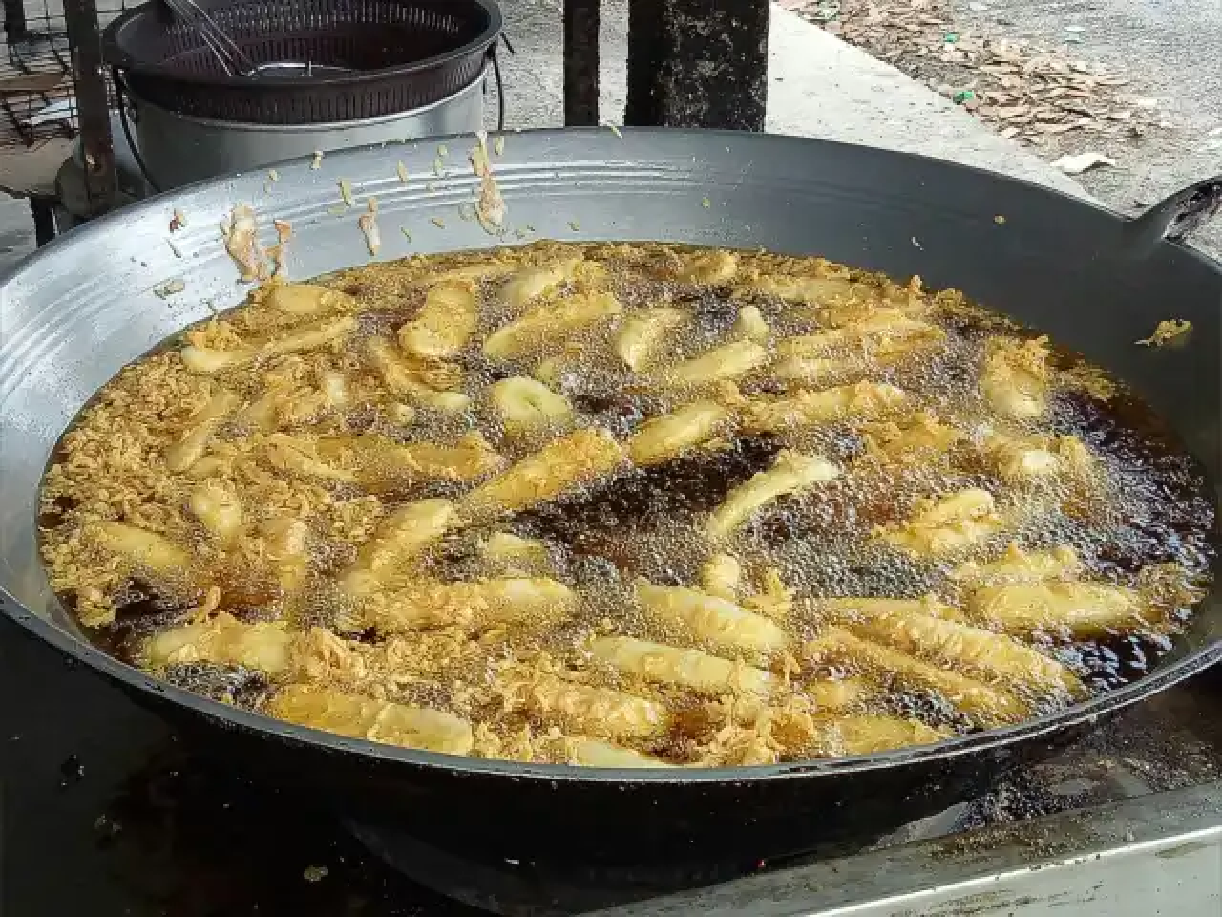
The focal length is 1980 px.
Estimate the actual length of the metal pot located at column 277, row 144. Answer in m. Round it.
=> 0.3 meters
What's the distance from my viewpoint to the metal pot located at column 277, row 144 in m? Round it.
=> 1.9 meters
